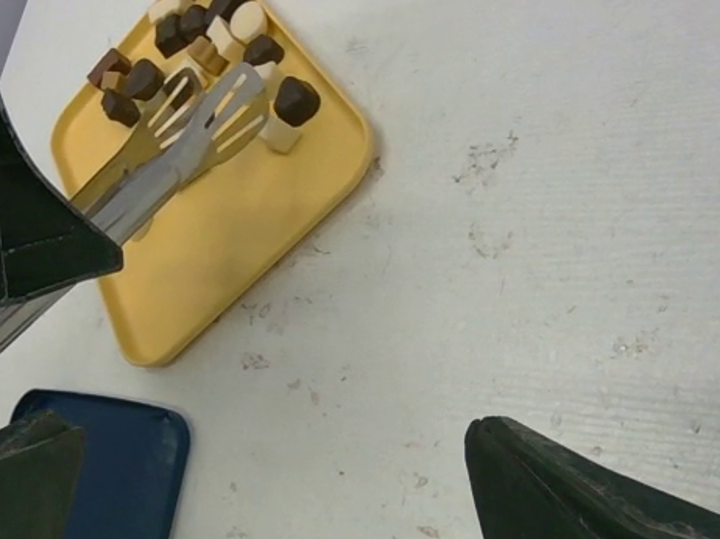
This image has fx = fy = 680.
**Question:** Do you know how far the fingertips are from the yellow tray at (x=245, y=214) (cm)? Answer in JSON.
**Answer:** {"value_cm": 31.6}

